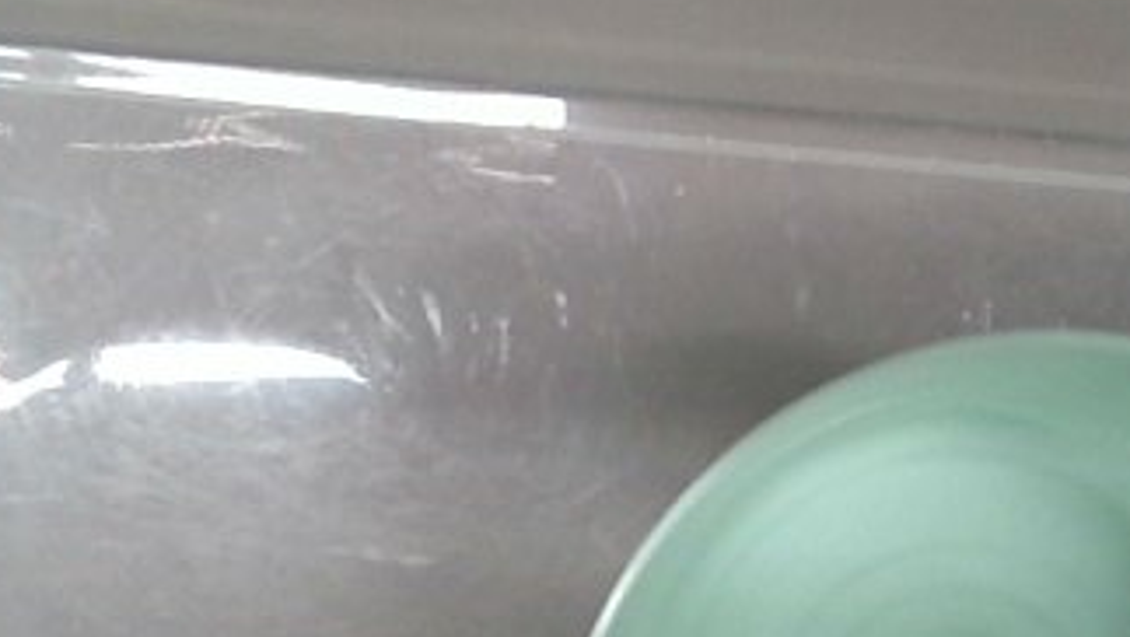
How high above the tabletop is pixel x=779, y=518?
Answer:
0.0 inches.
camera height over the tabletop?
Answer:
8.1 inches.
